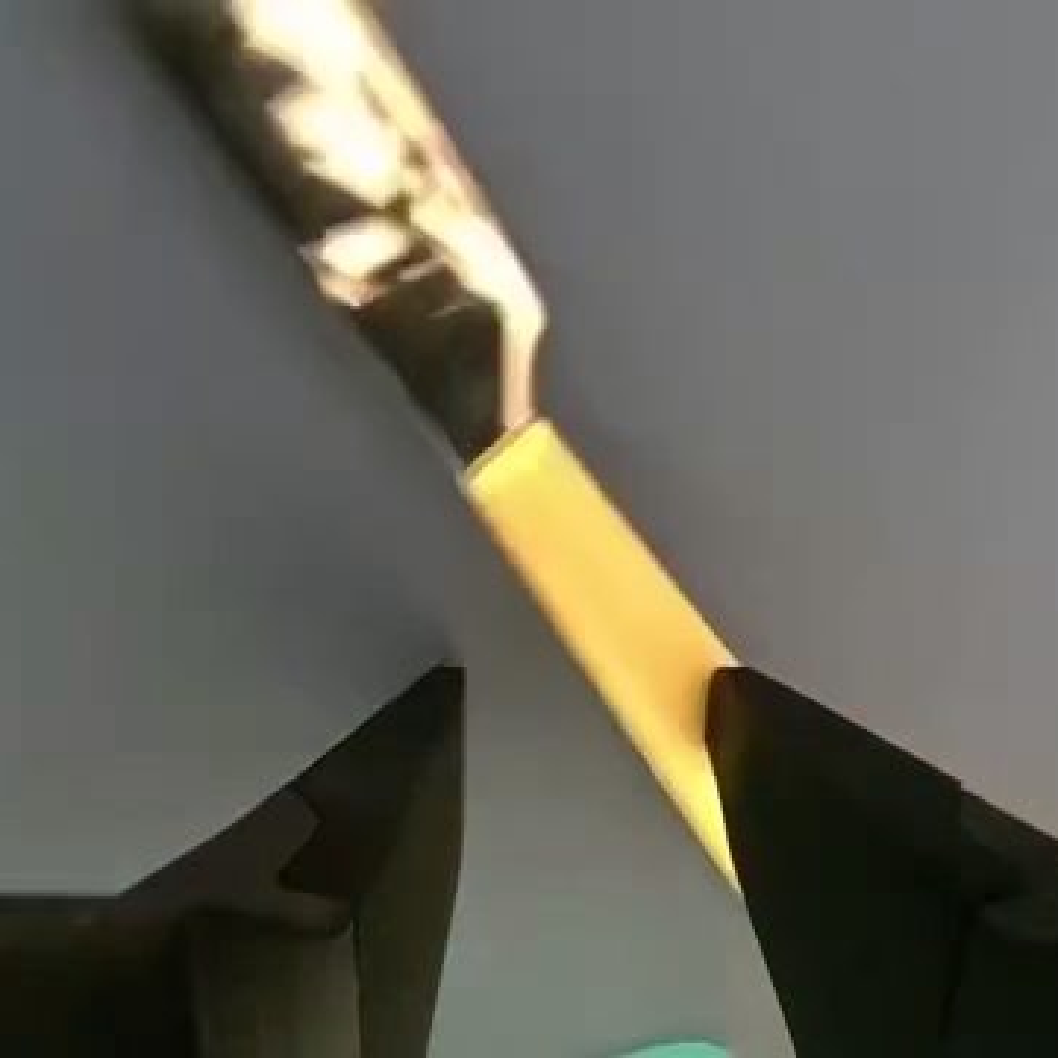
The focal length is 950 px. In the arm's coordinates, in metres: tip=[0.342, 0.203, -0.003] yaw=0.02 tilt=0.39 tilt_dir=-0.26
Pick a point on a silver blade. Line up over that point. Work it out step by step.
Silver blade: at (345, 177)
Going straight down, the gripper lands at: (587, 704)
Offset right in the image ≈ -0.024 m
Offset up in the image ≈ 0.057 m
Image right, in the arm's axes = (cos(yaw), sin(yaw)) = (cos(0.02), sin(0.02)) = (1.000, 0.020)
Image up, in the arm's axes = (-sin(yaw), cos(yaw)) = (-0.020, 1.000)
Move = offset right × image right + offset up × image up = -0.024 × (1.000, 0.020) + 0.057 × (-0.020, 1.000) = (-0.025, 0.057) m
Target = tip + move = (0.342, 0.203) + (-0.025, 0.057) = (0.317, 0.260) m
Length of the move = √((-0.025)² + 0.057²) = 0.062 m
Lined up already (within 0.02 m)? 0.062 ≥ 0.02, so no
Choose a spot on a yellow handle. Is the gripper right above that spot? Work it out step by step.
Yellow handle: at (577, 574)
Going straight down, the gripper lands at: (587, 704)
Offset right in the image ≈ -0.004 m
Offset up in the image ≈ 0.020 m
Image right, in the arm's axes = (cos(yaw), sin(yaw)) = (cos(0.02), sin(0.02)) = (1.000, 0.020)
Image up, in the arm's axes = (-sin(yaw), cos(yaw)) = (-0.020, 1.000)
Move = offset right × image right + offset up × image up = -0.004 × (1.000, 0.020) + 0.020 × (-0.020, 1.000) = (-0.004, 0.020) m
Target = tip + move = (0.342, 0.203) + (-0.004, 0.020) = (0.338, 0.223) m
Length of the move = √((-0.004)² + 0.020²) = 0.02040 m
Lined up (within 0.02 m)? 0.02040 ≥ 0.02, so no
